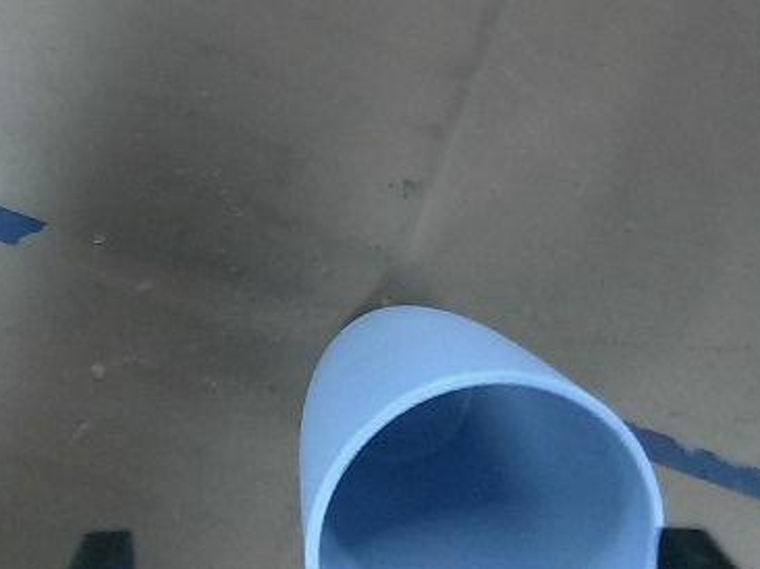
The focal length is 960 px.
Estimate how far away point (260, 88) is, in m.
0.289
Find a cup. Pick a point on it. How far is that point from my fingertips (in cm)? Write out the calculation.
Where the fingertips would meet: at (401, 548), depth ≈ 16.0 cm
Cup: at (484, 509), depth ≈ 27.7 cm
Ahead = object depth − fingertip depth = 27.7 − 16.0 = 11.7 cm
Right of the fingertips ≈ 3.3 cm
Down from the fingertips ≈ 3.2 cm
Straight-line distance = √(ahead² + right² + down²) = √(11.7² + 3.3² + 3.2²) = 12.6 cm
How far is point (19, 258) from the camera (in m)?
0.291
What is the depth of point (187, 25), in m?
0.284
